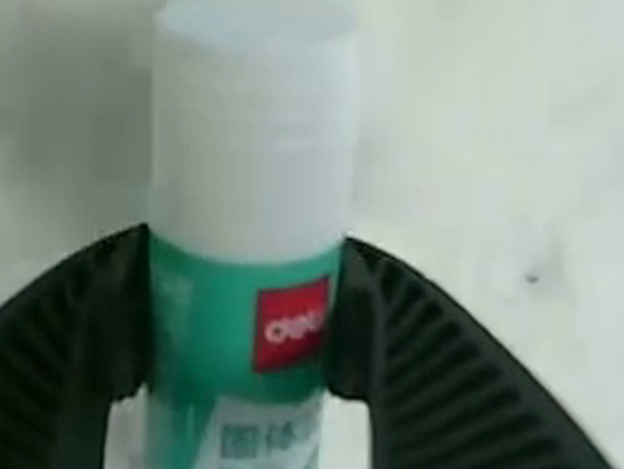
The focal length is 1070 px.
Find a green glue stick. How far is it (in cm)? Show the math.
Location: (248, 155)
Endpoints: (155, 336), (322, 341)
Apparent span = sqrt((322 - 155)^2 + (341 - 336)^2) = 167 px
Real span ≈ 1.9 cm
Distance from the camera = focal length * real span / apparent span = 1070 * 1.9 / 167 = 12.2 cm
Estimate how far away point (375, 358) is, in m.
0.108
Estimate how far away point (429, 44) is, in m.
0.139
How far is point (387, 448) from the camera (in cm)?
9.4
